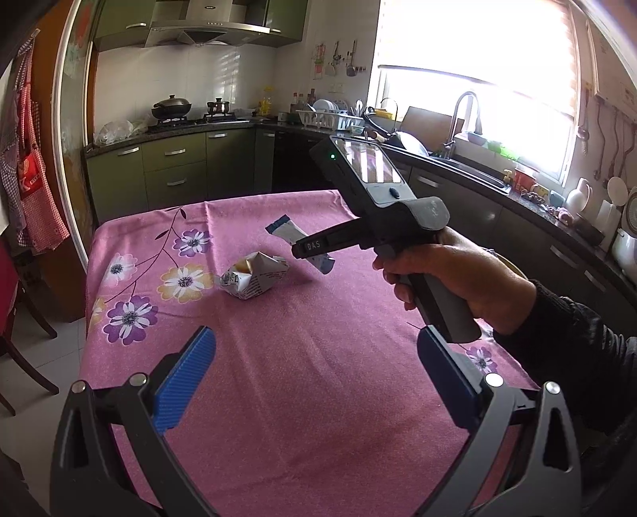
depth check: the point at [411, 254] beyond the point at [155, 384]? (Y/N)
Answer: Y
Looking at this photo, is the point at [423, 437] or the point at [265, 68] farther from where the picture was taken?
Answer: The point at [265, 68]
In three-dimensional space, how far apart are the point at [265, 68] and the point at [169, 439]?
Answer: 267.6 centimetres
Give an estimate of the distance between the point at [423, 437] and the point at [155, 384].
Answer: 19.8 centimetres
Along the viewing direction, how far away is the point at [169, 439]?
Answer: 12.4 centimetres
Identify whichever of the point at [458, 170] and the point at [372, 449] lies farther from the camera.
Answer: The point at [458, 170]
